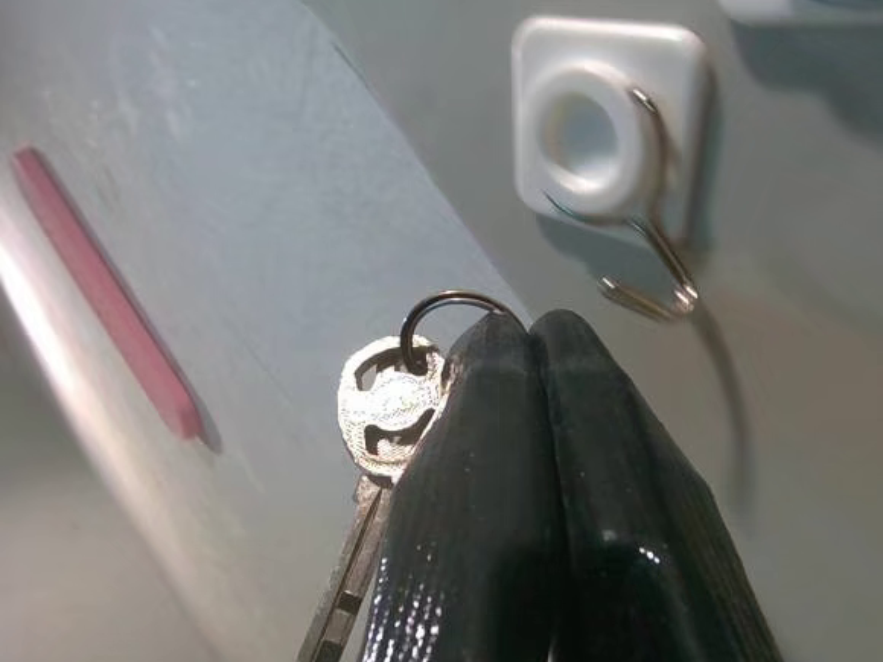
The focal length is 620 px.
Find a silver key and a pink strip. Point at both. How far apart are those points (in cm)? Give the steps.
Silver key: at (384, 417), depth ≈ 10.9 cm
Pink strip: at (89, 268), depth ≈ 50.8 cm
Difference in the image plane ≈ 31.6 cm
Depth difference = 50.8 − 10.9 = 39.9 cm
Distance = √(difference in the image plane² + depth difference²) = √(31.6² + 39.9²) = 50.9 cm
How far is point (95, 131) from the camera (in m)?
0.39
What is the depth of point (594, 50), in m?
0.11
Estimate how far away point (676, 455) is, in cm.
6.7
